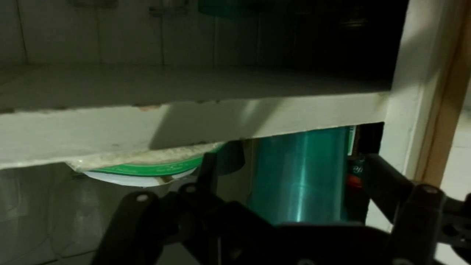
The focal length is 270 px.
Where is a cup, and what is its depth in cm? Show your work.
Position in the image: (300, 176)
Opposite edges: (252, 170), (345, 177)
Apparent span = √((345 − 252)² + (177 − 170)²) = 93 px
Actual span ≈ 7.1 cm
Depth = focal length × actual span ÷ apparent span = 270 × 7.1 ÷ 93 = 20.6 cm
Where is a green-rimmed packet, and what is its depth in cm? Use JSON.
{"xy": [147, 167], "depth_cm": 17.3}
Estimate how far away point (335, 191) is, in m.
0.20
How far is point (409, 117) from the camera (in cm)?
18.0
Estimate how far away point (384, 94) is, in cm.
18.5
